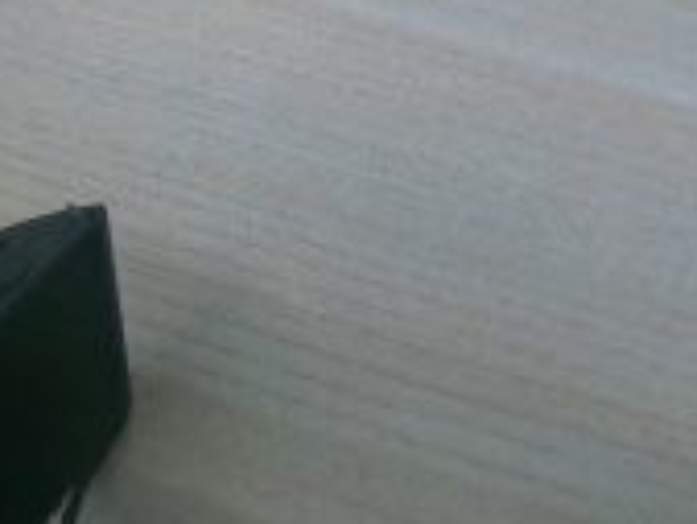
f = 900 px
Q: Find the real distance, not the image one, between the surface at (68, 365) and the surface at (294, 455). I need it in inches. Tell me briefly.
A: Roughly 1.2 inches in a straight line.
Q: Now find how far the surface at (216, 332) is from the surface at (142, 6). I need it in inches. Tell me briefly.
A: The distance is about 1.9 inches.
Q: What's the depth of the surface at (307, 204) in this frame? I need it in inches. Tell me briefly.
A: Maybe 4.4 inches.
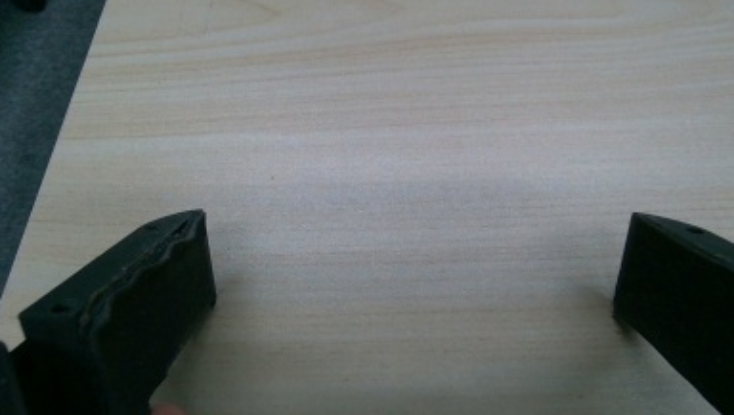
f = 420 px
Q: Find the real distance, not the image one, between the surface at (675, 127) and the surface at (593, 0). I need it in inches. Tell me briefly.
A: Roughly 2.1 inches in a straight line.
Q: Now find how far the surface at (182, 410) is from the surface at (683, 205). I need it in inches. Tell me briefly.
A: The distance is about 5.0 inches.
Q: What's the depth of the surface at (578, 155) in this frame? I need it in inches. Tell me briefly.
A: Maybe 4.4 inches.
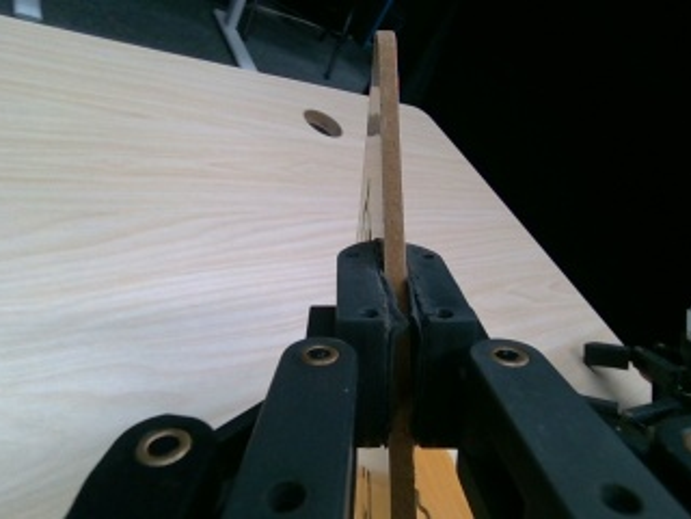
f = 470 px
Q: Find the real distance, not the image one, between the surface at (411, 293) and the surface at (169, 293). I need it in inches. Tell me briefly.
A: Roughly 9.1 inches in a straight line.
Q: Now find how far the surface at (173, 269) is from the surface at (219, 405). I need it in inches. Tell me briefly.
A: The distance is about 3.8 inches.
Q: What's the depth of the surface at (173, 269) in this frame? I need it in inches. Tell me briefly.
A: Maybe 11.9 inches.
